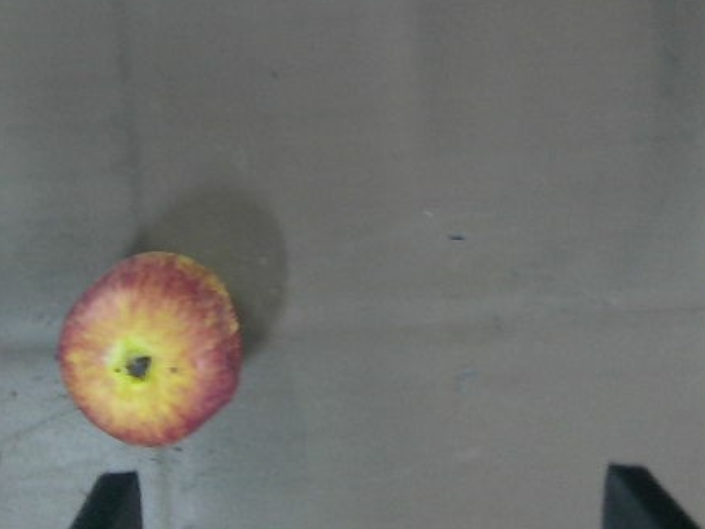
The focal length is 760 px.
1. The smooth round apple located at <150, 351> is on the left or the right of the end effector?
Left
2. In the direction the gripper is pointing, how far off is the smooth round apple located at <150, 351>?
10.3 cm
